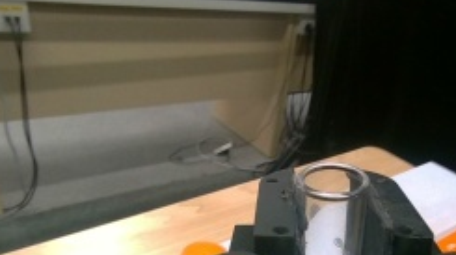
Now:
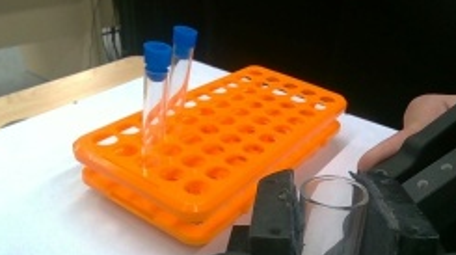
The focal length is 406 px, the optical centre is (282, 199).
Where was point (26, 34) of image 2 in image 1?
[228, 90]
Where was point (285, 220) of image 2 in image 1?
on the gripper
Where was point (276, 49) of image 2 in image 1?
out of view
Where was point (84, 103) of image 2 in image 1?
hidden
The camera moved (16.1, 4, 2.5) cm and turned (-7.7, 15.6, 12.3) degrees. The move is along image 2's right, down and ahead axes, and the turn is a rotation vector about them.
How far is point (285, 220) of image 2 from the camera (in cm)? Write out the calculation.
Same point in image 1: it moves with the camera, so can't triangulate
Depth ≈ 8.3 cm
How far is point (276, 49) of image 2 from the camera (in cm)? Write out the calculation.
Same point in image 1: out of view, so can't triangulate
Depth ≈ 120.2 cm
